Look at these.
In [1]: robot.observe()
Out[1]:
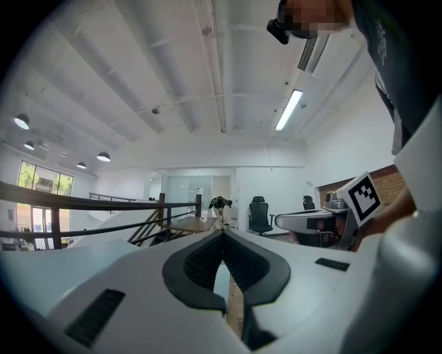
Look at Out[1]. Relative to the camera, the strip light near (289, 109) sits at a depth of 168 centimeters.
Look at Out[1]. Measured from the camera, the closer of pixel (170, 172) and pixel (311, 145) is pixel (311, 145).
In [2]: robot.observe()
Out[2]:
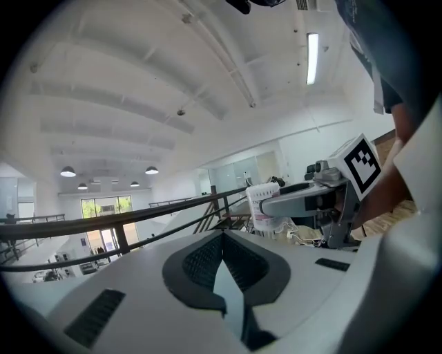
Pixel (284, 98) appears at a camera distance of 232 centimeters.
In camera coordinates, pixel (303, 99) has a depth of 206 centimeters.
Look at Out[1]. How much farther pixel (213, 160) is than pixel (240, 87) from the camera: 134 centimeters.
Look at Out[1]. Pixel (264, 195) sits 295 centimeters from the camera.
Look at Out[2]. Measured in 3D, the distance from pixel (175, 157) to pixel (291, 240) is 510 centimeters.
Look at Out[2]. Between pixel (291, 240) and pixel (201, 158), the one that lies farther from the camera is pixel (201, 158).
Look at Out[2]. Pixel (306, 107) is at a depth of 205 centimeters.
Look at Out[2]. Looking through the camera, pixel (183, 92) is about 205 centimeters away.
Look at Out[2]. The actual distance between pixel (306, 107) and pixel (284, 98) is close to 68 centimeters.
